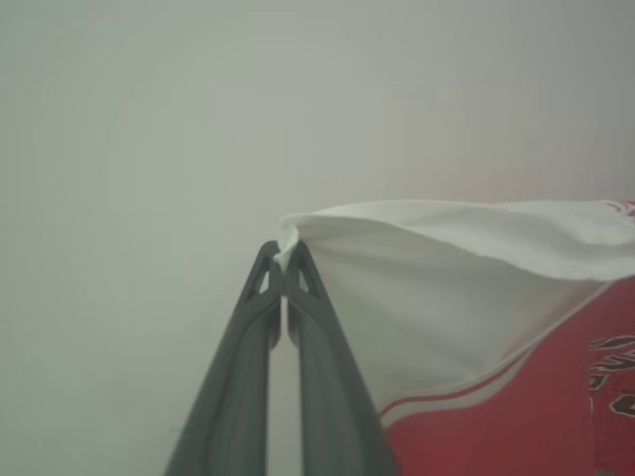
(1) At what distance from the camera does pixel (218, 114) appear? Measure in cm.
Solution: ~27.2 centimetres
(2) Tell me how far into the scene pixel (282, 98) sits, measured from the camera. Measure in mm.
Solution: ~280 millimetres
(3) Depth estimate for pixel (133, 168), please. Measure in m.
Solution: ~0.267 metres
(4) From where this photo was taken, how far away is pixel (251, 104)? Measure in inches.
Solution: ~10.9 inches
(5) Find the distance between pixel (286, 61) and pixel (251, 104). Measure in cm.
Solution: ~4.9 centimetres
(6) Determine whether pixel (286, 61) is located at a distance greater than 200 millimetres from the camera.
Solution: yes
